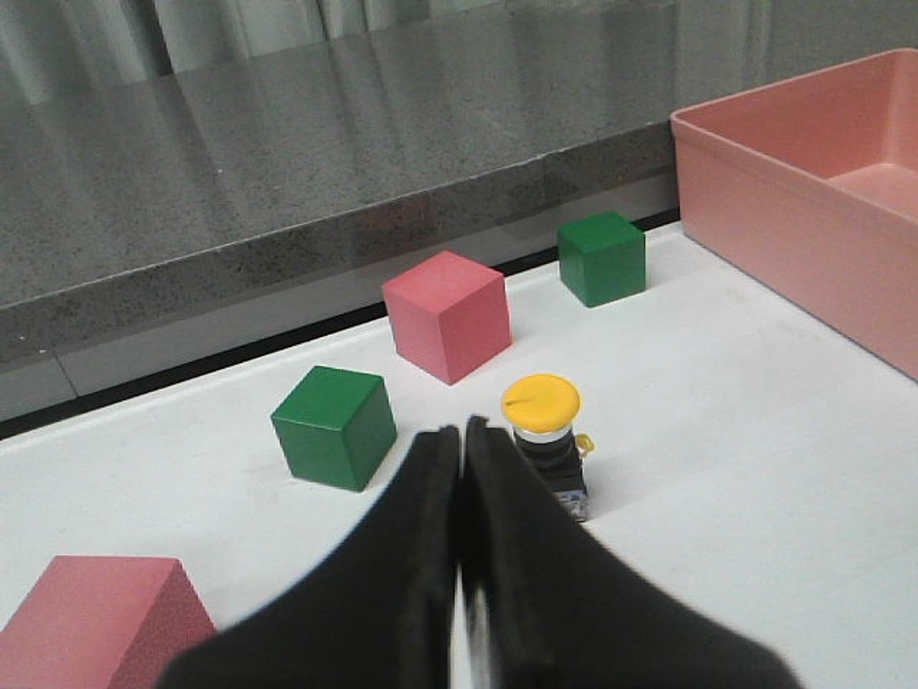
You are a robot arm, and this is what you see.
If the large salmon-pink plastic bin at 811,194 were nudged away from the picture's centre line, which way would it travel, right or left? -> Right
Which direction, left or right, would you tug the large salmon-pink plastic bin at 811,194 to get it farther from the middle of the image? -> Right
